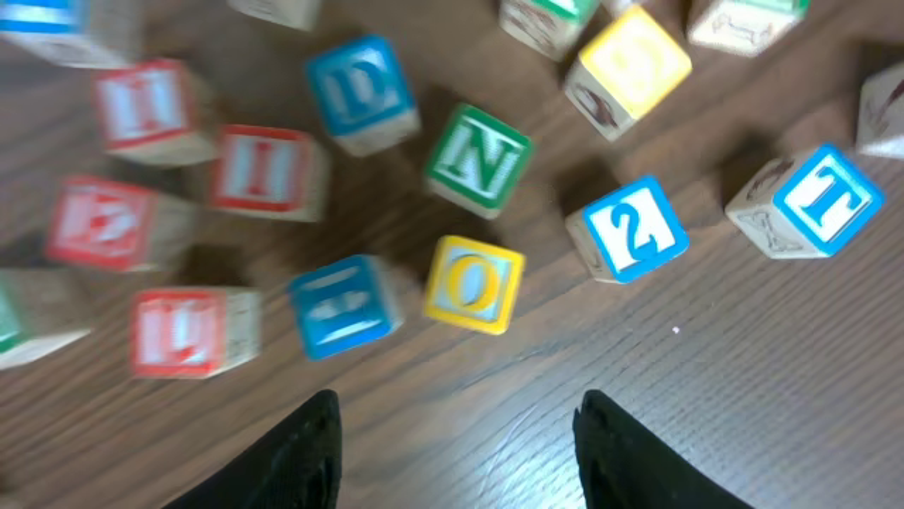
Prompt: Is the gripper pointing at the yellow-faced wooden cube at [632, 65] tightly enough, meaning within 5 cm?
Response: No.

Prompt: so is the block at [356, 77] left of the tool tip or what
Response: Yes.

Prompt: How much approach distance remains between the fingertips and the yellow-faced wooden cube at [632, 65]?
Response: About 10.7 cm.

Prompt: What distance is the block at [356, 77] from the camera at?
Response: About 16.4 cm.

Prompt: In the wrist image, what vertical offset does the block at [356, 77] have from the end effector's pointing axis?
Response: 5.7 cm up.

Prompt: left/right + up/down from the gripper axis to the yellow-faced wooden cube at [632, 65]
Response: 6.4 cm right, 6.1 cm up.

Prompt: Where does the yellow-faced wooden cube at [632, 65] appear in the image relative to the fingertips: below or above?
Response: Above.

